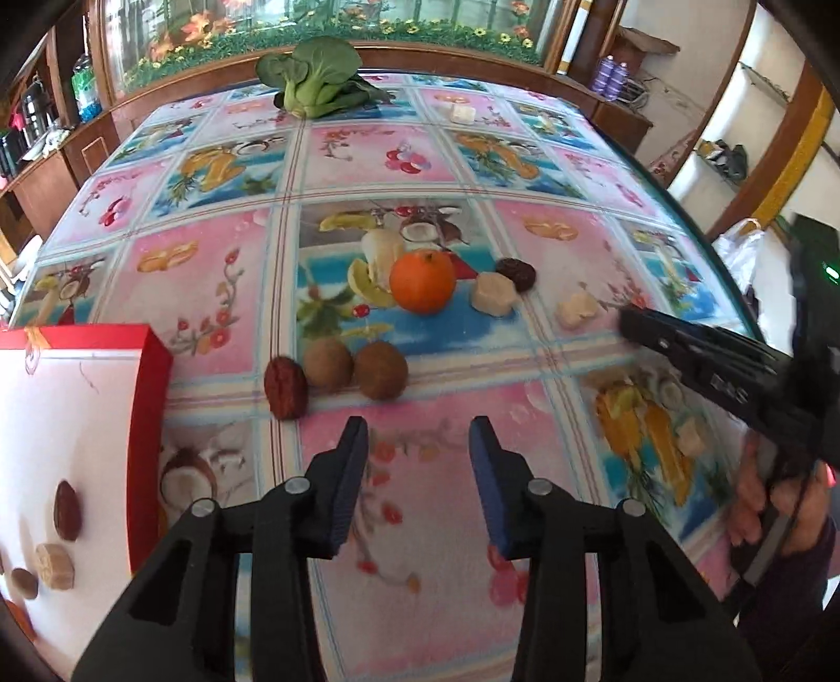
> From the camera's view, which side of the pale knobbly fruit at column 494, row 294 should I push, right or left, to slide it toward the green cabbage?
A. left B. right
B.
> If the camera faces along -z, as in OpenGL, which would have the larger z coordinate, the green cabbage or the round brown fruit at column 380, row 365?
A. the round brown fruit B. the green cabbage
A.
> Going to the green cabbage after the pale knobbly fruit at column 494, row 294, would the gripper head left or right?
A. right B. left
B.
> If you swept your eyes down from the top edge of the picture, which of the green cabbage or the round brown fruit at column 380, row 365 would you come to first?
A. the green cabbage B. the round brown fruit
A.
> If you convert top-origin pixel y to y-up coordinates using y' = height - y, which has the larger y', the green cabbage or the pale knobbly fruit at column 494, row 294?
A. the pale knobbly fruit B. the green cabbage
B.
